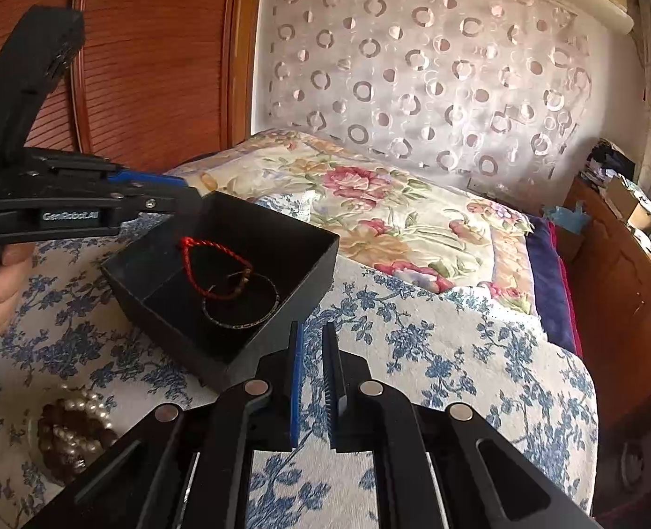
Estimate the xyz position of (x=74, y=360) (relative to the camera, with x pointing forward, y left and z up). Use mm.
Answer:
(152, 195, -77)

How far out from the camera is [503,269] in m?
0.795

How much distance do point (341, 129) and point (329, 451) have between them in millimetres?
2113

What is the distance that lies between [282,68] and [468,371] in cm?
227.8

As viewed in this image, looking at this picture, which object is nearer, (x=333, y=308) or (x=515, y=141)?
(x=333, y=308)

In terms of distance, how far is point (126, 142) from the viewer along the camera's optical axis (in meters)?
0.759

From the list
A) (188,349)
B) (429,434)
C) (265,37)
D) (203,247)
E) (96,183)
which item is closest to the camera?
(429,434)

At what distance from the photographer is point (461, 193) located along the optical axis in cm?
115.7

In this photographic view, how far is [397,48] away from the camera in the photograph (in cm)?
144.3

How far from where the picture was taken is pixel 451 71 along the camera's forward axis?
1407 mm

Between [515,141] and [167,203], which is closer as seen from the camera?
[167,203]

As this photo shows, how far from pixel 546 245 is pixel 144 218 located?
4.225ft

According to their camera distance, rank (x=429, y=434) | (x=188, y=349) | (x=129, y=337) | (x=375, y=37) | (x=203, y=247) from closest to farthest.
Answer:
(x=429, y=434) < (x=188, y=349) < (x=129, y=337) < (x=203, y=247) < (x=375, y=37)

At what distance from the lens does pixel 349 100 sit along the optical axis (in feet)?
5.890

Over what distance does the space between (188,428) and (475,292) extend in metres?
0.613

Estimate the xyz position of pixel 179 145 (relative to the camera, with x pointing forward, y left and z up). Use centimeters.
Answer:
(100.4, 59.7, 49.2)

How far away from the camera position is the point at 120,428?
0.129m

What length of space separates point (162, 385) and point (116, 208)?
12.4 cm

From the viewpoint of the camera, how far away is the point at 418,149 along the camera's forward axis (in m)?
1.817

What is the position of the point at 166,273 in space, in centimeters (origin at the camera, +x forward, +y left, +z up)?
(22.3, 13.7, -0.9)

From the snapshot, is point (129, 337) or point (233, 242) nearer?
point (129, 337)

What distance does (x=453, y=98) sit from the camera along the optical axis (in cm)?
151.2

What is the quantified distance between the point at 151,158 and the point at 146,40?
0.466 metres
